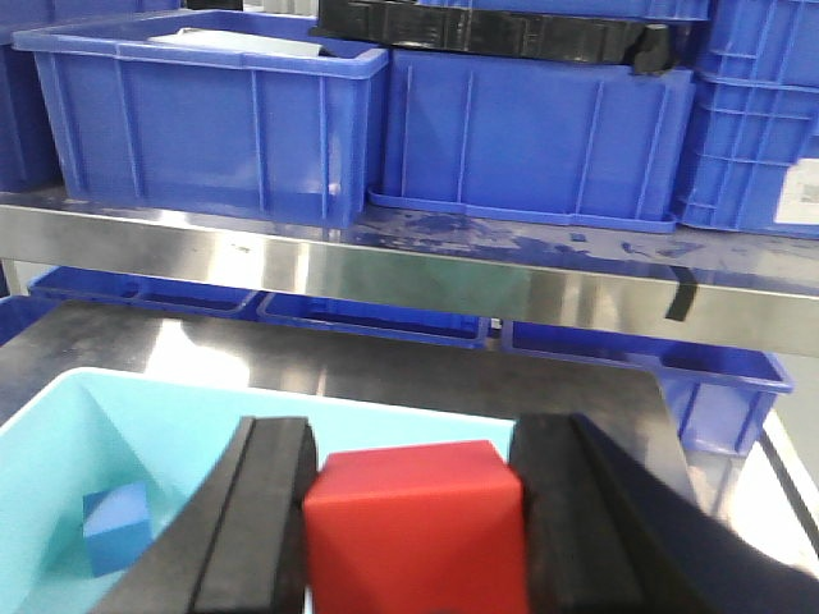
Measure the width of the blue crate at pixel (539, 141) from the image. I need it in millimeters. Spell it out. one hundred seventy millimetres
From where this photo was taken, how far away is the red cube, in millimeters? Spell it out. ninety-seven millimetres
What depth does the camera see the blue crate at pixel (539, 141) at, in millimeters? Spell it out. seven hundred six millimetres
